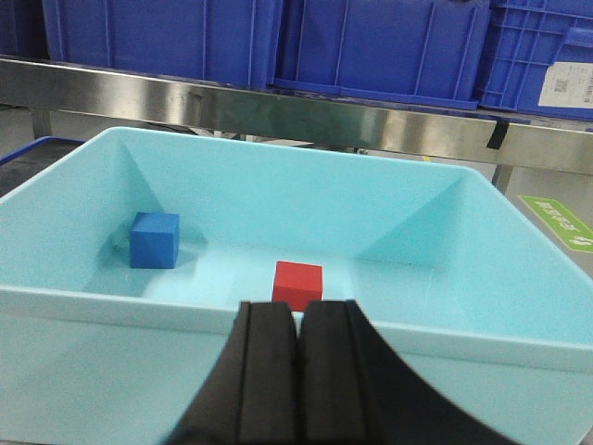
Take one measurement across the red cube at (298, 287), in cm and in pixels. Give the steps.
Actual span ≈ 3.4 cm
Endpoints: (273, 284), (323, 290)
Span in pixels = √((323 − 273)² + (290 − 284)²) = 50 px
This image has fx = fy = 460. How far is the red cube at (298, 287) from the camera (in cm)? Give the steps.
Depth = focal length × actual span / span in pixels = 460 × 3.4 / 50 = 31.3 cm
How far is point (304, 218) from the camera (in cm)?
41.4
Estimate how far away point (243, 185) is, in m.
0.40
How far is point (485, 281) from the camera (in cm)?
34.3
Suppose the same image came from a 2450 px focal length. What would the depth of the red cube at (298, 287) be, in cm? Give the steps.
Depth = focal length × actual span / span in pixels = 2450 × 3.4 / 50 = 166.6 cm
